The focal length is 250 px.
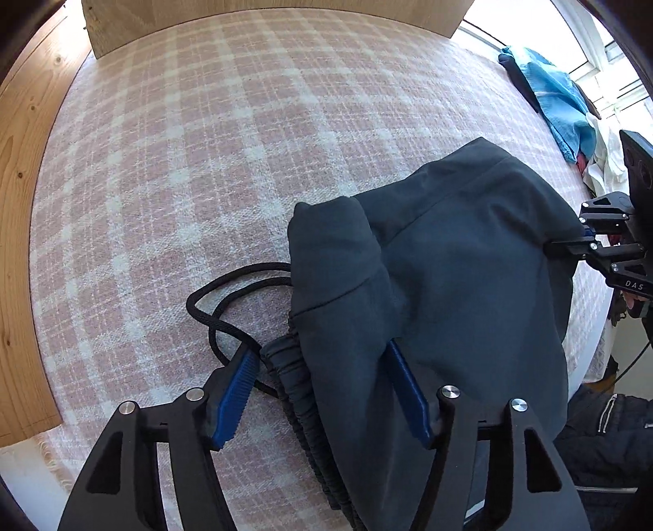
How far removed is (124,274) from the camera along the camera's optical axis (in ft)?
0.37

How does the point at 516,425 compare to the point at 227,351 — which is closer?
the point at 516,425

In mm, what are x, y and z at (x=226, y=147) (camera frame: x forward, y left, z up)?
(136, 61, 82)

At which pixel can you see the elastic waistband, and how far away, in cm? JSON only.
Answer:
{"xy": [292, 380], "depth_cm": 10.7}

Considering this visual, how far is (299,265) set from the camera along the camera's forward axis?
11.2 centimetres

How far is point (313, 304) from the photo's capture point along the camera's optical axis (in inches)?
4.16

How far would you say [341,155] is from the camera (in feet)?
0.50

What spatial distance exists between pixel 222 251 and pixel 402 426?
13.1 cm

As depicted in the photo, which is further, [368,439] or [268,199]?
[268,199]

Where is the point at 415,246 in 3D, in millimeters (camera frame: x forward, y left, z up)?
(137, -53, 18)

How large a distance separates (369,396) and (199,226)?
0.12 meters

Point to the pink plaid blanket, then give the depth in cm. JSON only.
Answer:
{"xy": [204, 143], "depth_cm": 13.3}

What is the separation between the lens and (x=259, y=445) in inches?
4.54

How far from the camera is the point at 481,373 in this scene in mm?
128

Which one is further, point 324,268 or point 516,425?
point 324,268

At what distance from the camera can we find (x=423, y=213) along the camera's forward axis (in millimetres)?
145

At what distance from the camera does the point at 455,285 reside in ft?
0.44

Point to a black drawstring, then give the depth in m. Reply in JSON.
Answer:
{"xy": [220, 302], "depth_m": 0.126}

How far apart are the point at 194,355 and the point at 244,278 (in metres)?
0.05

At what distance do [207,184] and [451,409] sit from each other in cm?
16.1
